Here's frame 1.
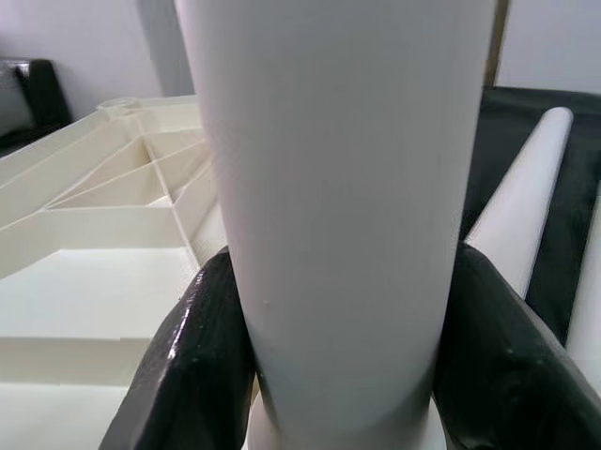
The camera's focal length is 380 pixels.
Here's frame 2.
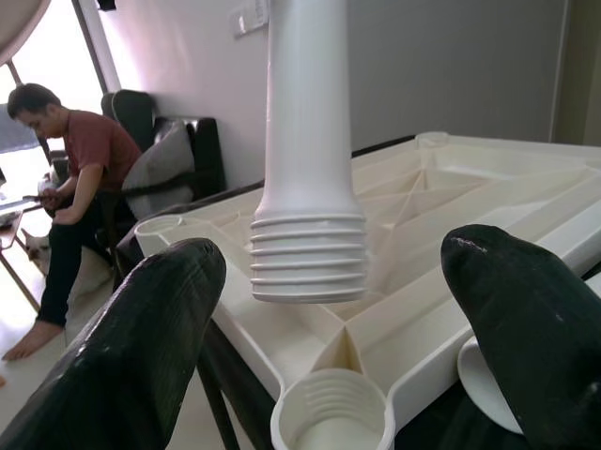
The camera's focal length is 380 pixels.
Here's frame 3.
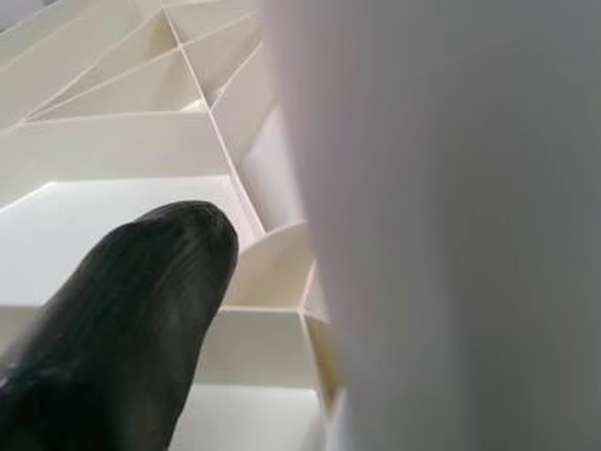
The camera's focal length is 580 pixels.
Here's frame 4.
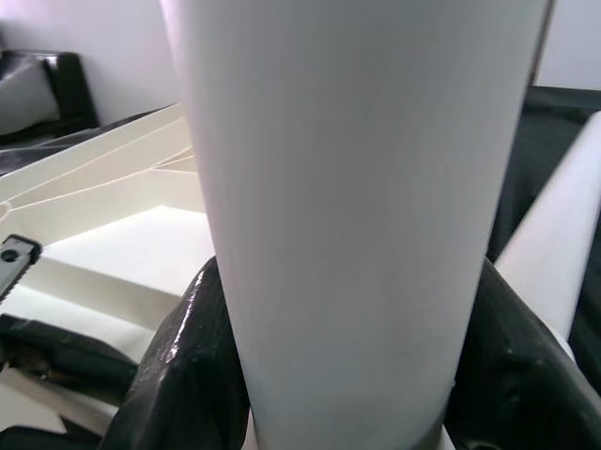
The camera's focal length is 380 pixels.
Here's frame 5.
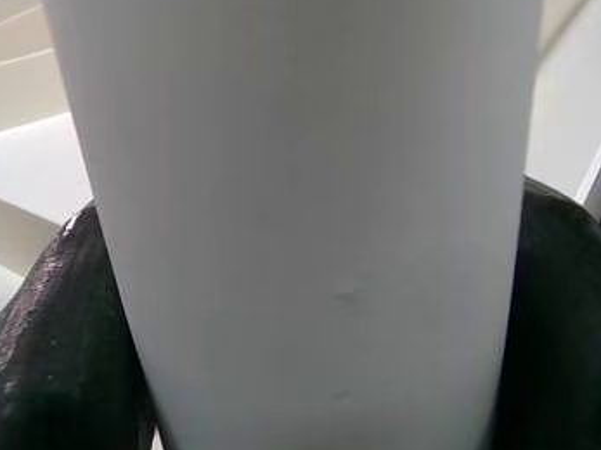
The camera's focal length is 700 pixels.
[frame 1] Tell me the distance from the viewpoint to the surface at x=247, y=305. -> 6.2 centimetres.
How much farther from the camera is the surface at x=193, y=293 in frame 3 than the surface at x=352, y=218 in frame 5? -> 2.7 centimetres.
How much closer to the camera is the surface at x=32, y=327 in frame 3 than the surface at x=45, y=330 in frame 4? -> 7.6 centimetres.
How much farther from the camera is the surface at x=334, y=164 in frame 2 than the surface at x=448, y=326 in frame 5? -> 9.2 centimetres.
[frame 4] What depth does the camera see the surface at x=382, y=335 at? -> 5.3 centimetres.
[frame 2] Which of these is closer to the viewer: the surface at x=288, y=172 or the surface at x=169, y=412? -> The surface at x=169, y=412.
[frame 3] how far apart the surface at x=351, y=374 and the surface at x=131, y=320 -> 2.7 centimetres.
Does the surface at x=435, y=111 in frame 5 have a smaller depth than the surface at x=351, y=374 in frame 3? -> Yes.
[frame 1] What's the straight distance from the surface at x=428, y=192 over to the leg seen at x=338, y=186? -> 1.3 centimetres.
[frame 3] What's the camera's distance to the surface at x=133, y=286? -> 7.0 centimetres.
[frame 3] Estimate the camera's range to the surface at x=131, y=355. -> 6.6 centimetres.
